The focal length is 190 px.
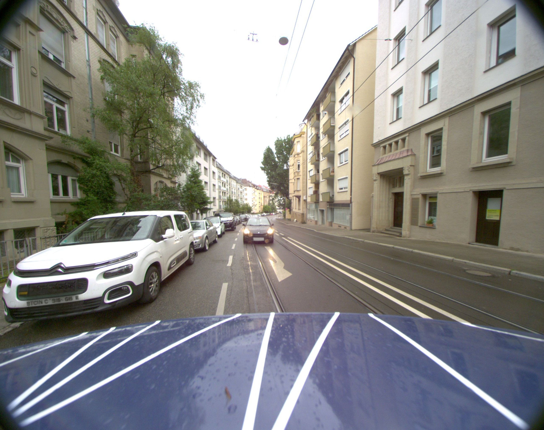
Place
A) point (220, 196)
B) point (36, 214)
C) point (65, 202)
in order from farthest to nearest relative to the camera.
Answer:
1. point (220, 196)
2. point (65, 202)
3. point (36, 214)

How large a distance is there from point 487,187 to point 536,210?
1.61m

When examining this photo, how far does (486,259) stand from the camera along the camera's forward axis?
20.8ft

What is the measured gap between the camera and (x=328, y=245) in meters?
10.4

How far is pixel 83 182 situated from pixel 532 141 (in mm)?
19860

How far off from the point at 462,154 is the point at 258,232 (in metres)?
9.86

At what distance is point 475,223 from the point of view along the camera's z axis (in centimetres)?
807

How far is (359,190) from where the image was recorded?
1701cm

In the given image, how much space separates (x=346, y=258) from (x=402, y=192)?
8.11 meters

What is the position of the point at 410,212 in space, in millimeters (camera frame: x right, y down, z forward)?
(7792, -272, 10857)

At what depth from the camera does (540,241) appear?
616cm

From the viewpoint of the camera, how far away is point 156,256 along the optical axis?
389 cm

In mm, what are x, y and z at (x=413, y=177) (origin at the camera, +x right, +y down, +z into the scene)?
(7848, -2223, 10700)

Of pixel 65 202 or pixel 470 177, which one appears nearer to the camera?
pixel 470 177

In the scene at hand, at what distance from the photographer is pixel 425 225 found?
33.8 ft

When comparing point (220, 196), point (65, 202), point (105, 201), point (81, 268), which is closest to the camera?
point (81, 268)

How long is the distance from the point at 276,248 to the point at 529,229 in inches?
358

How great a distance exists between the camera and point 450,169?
8.88m

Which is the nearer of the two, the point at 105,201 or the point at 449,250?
the point at 449,250

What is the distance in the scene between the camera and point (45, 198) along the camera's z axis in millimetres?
7727

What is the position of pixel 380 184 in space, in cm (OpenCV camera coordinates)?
(743, -223, 1324)

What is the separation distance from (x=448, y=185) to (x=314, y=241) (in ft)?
22.8

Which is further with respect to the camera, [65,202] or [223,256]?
[65,202]
